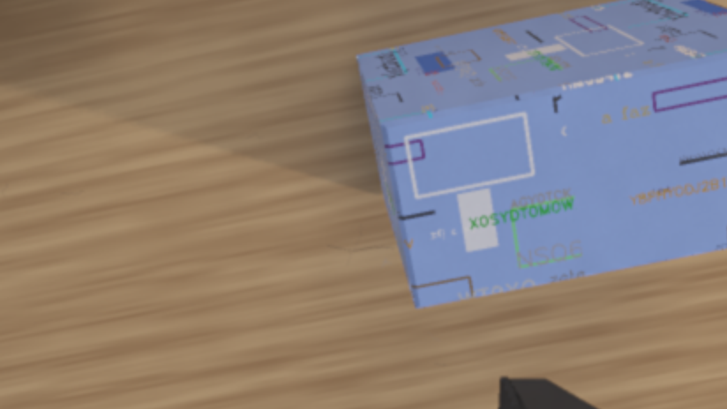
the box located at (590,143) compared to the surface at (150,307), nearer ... box located at (590,143)
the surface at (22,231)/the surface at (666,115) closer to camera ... surface at (666,115)
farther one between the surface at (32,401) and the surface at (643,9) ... surface at (32,401)
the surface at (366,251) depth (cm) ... 21.9
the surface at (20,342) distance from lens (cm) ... 22.0
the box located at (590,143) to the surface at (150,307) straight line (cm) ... 11.0
